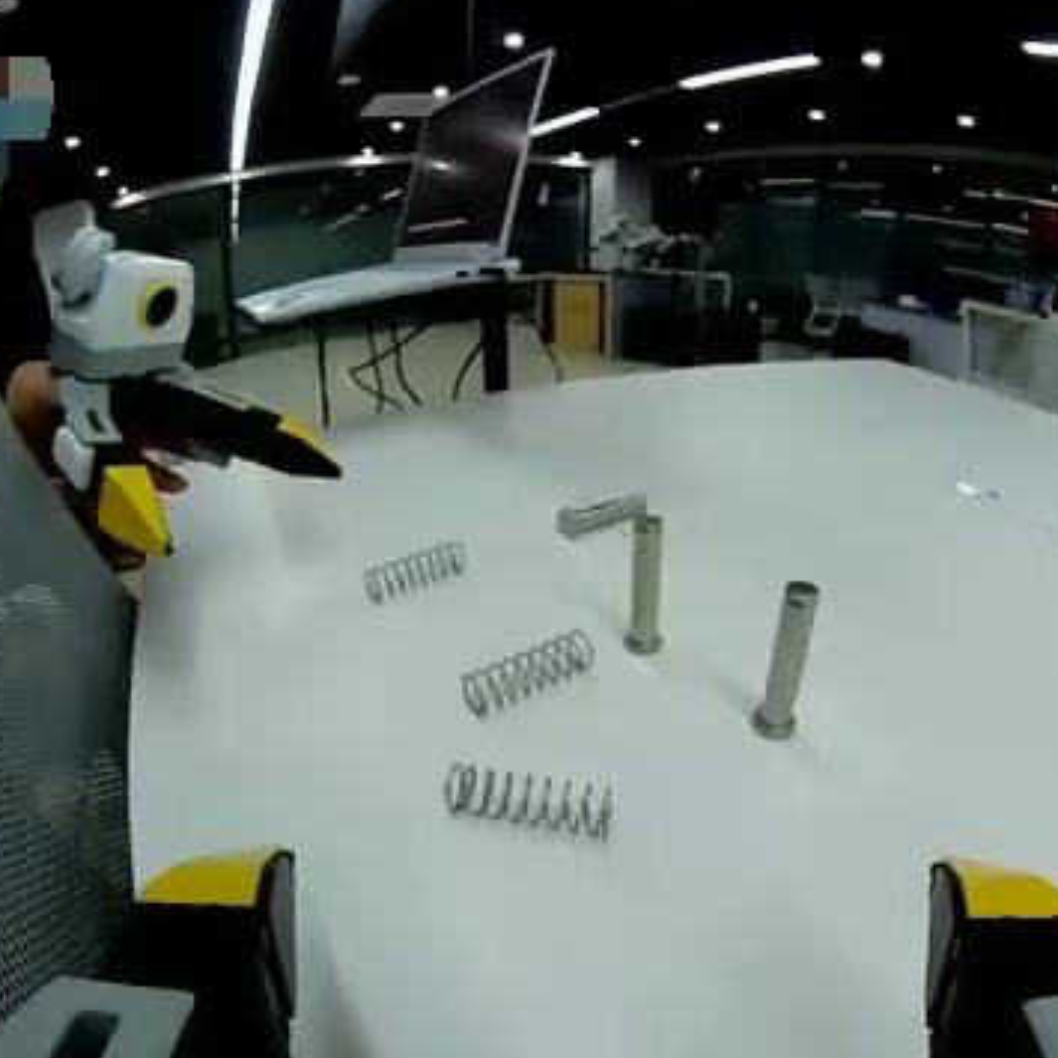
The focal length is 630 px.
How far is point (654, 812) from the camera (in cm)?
19.1
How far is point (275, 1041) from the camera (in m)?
0.060
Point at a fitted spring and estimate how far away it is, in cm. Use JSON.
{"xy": [427, 567], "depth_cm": 33.2}
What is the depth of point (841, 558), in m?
0.343
